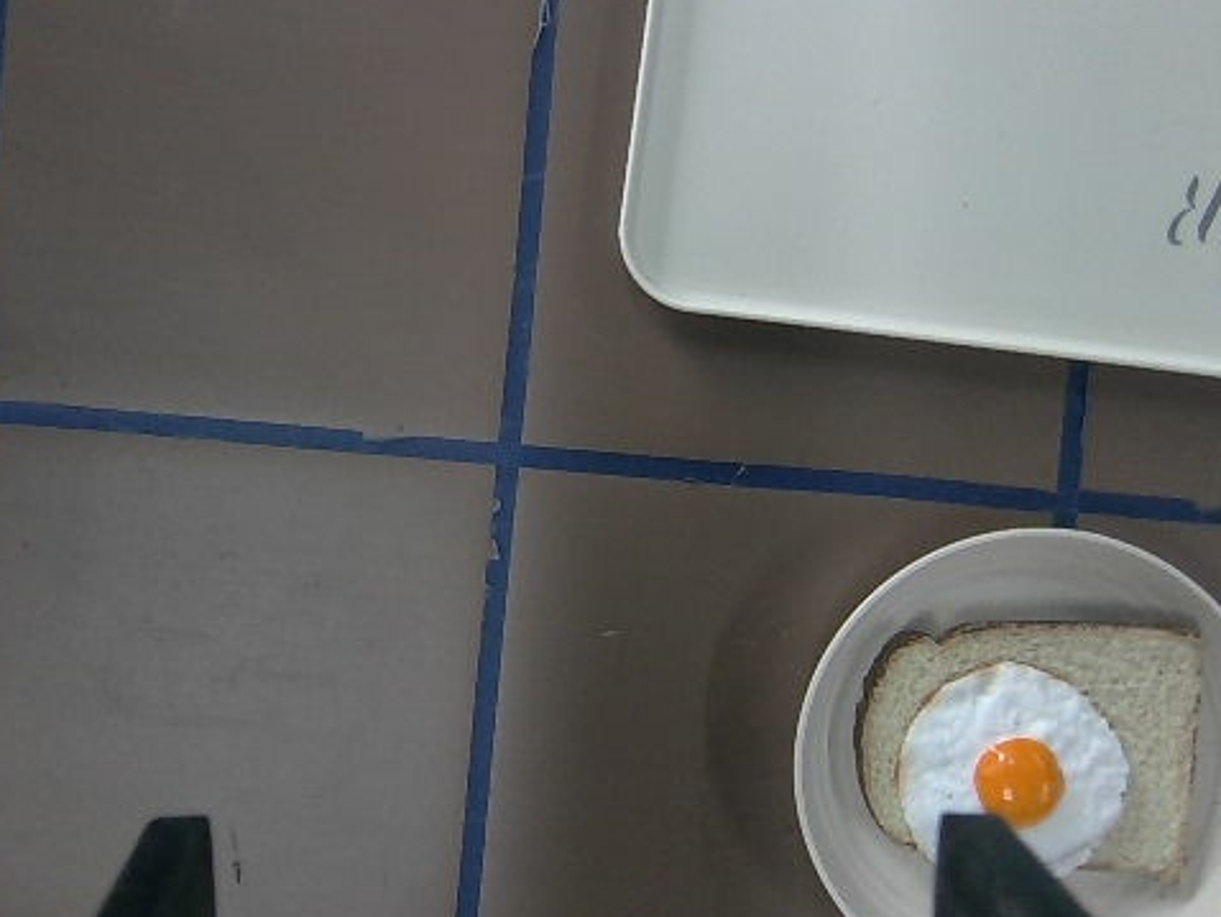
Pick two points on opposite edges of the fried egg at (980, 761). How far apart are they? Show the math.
Actual span ≈ 9.1 cm
Opposite edges: (901, 752), (1127, 780)
Apparent span = √((1127 − 901)² + (780 − 752)²) = 228 px
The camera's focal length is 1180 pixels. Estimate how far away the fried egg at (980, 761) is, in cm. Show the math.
Distance = focal length × actual span ÷ apparent span = 1180 × 9.1 ÷ 228 = 47.1 cm
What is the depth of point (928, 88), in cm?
50.5
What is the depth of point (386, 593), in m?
0.518
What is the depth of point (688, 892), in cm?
51.6
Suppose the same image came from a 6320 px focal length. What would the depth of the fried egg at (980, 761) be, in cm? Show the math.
Distance = focal length × actual span ÷ apparent span = 6320 × 9.1 ÷ 228 = 252.2 cm
